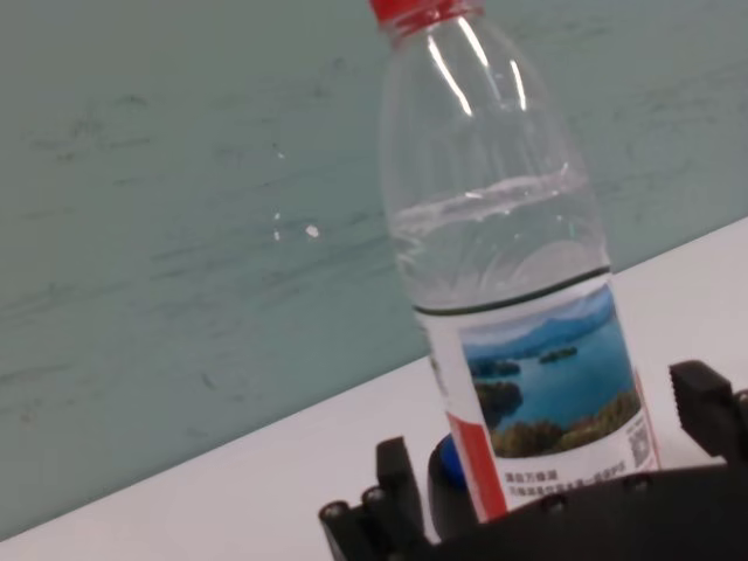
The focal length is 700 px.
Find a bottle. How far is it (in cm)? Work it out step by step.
Pixel: (494, 221)
Endpoints: (399, 269), (596, 212)
Size in the image = √((596 − 399)² + (269 − 212)²) = 205 px
True size ≈ 5.9 cm
Depth = focal length × true size / size in the image = 700 × 5.9 / 205 = 20.1 cm
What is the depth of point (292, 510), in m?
0.385
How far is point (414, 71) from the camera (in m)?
0.199
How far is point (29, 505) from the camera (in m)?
0.458
